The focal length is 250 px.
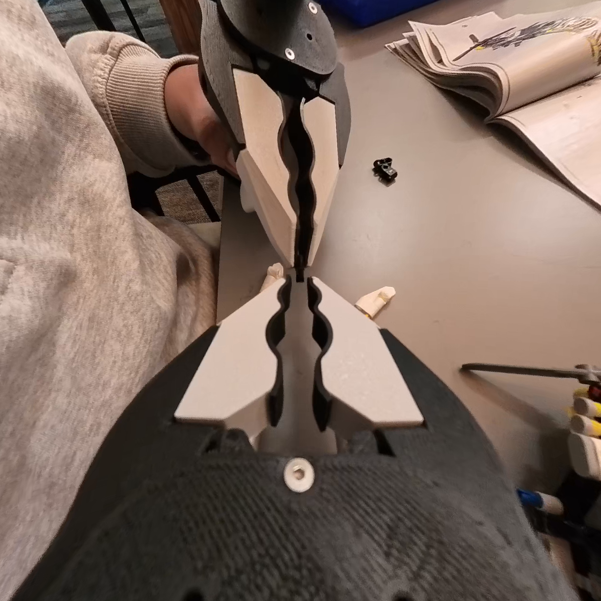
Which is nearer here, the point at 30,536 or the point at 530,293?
the point at 30,536

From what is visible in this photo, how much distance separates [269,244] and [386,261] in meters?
0.094

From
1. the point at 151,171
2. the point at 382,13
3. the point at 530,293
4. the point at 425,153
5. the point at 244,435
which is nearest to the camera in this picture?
the point at 244,435

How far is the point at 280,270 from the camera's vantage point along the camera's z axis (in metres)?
0.192

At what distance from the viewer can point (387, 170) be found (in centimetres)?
22.2

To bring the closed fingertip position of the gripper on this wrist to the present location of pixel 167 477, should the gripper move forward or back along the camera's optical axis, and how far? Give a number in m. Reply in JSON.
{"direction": "back", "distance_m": 0.103}

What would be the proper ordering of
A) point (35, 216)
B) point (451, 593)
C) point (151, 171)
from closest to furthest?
point (451, 593) → point (35, 216) → point (151, 171)

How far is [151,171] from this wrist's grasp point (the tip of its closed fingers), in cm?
22.3

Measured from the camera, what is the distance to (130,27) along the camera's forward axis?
218.7 centimetres

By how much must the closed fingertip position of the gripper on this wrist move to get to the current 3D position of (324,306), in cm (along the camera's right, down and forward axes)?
(1.0, 1.7, -4.6)

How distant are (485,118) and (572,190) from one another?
10.7cm

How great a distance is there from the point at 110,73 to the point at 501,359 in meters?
0.360

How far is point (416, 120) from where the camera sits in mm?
257

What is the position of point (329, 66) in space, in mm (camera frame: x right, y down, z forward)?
(18, -140, 151)

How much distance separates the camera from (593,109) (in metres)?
0.224

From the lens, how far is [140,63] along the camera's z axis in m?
0.201

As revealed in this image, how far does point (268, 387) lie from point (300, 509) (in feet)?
0.101

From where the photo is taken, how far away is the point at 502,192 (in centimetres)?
21.0

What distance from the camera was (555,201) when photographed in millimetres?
201

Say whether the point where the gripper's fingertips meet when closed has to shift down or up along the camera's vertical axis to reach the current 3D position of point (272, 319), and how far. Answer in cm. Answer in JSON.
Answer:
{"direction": "down", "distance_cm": 2.2}

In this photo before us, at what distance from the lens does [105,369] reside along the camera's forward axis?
0.426 ft

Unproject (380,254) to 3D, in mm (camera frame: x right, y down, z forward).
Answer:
(62, -35, 196)

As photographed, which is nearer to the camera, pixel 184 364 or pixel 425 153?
pixel 184 364

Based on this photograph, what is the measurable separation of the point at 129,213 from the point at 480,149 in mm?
297

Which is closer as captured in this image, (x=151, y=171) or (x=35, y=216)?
(x=35, y=216)

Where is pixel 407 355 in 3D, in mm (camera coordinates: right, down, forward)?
(35, 18, 83)

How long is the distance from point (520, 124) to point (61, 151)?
1.154ft
